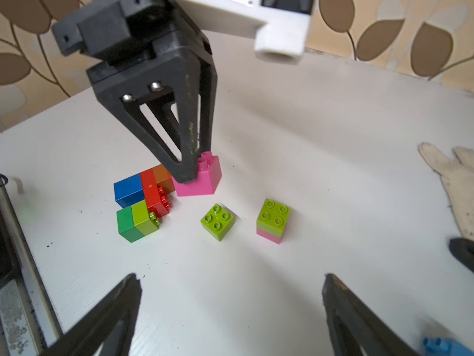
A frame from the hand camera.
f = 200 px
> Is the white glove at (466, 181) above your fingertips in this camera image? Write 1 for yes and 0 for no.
1.
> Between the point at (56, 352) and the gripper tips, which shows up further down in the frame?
In the frame, the point at (56, 352) appears further down.
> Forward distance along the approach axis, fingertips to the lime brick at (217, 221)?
Approx. 14.4cm.
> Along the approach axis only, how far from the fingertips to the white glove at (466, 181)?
Something like 17.3cm.
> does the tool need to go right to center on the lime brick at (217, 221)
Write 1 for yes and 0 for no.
0
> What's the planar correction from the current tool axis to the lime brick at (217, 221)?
You'd move 1.7cm left and 7.8cm down.
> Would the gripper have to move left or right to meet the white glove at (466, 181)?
The white glove at (466, 181)? right.
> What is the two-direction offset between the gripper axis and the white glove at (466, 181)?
Move the gripper 31.3cm right and 3.7cm down.
